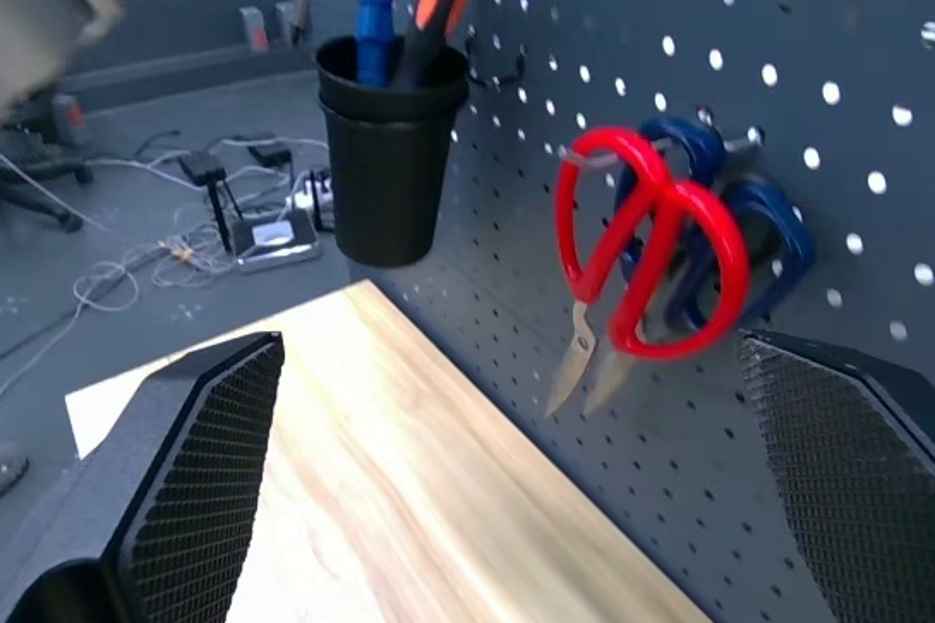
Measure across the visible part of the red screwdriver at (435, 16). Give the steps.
Physical span ≈ 2.2 cm
Endpoints: (416, 10), (456, 24)
Span in the image = √((456 - 416)² + (24 - 10)²) = 42 px
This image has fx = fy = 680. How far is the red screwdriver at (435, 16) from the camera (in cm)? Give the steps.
Depth = focal length × physical span / span in the image = 680 × 2.2 / 42 = 35.6 cm
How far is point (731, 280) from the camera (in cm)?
21.0
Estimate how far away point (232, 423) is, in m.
0.084
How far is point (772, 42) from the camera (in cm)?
22.4
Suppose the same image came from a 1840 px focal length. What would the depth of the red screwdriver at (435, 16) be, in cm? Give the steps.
Depth = focal length × physical span / span in the image = 1840 × 2.2 / 42 = 96.4 cm
